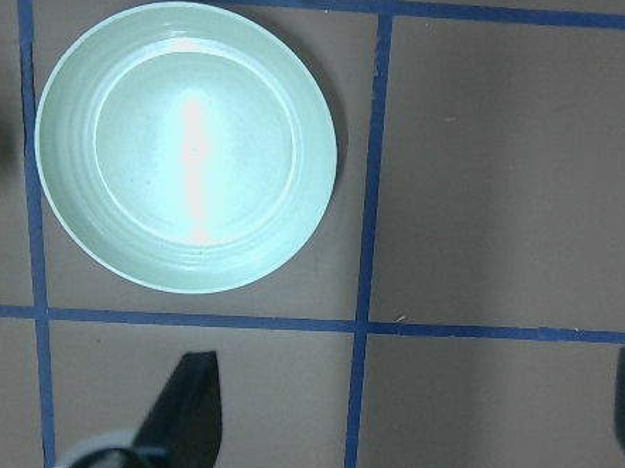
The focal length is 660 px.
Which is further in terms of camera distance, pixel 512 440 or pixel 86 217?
pixel 512 440

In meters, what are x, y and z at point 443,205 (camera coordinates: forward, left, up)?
(0.476, -0.096, 0.021)

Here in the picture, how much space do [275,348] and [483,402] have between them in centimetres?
17.1

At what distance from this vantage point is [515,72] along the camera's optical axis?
1.458 ft

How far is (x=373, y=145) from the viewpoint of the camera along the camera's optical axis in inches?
18.30

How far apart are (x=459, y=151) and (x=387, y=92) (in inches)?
2.64

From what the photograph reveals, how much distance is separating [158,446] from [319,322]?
398 mm

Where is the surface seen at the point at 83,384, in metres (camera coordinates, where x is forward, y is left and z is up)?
(0.532, 0.175, -0.115)

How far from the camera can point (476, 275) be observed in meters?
0.492

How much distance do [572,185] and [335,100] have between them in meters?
0.183

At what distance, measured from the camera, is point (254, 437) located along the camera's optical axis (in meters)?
0.542

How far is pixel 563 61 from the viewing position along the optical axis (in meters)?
0.440

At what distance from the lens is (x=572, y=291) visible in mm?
492

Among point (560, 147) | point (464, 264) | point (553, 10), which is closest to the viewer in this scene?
point (553, 10)

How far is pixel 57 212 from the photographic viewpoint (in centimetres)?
46.0

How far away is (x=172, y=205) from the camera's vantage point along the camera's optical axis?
47.7 cm

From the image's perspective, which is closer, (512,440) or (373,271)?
(373,271)

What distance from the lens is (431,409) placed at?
1.734 ft

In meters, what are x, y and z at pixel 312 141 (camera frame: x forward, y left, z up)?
(0.451, 0.000, 0.063)

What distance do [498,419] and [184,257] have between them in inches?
11.01

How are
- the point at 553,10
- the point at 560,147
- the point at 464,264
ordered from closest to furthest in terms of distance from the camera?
the point at 553,10 < the point at 560,147 < the point at 464,264

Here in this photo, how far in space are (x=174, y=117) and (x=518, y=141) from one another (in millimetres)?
242

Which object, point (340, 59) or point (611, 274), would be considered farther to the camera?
point (611, 274)
